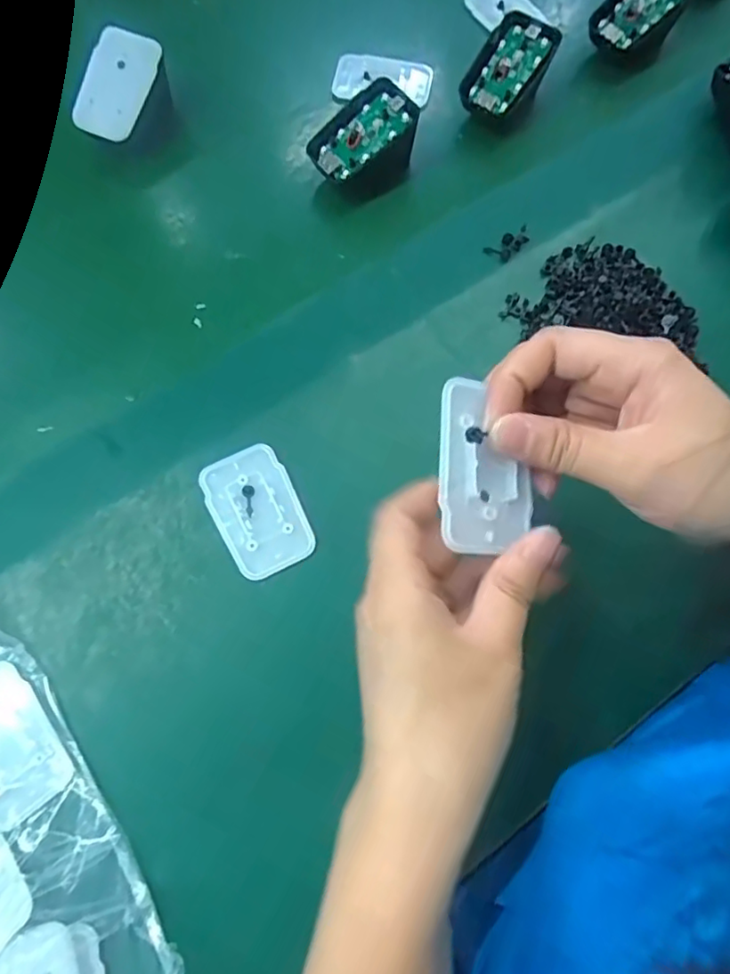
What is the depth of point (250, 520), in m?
0.31
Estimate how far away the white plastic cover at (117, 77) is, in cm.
38.3
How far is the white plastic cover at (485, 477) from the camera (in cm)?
22.9
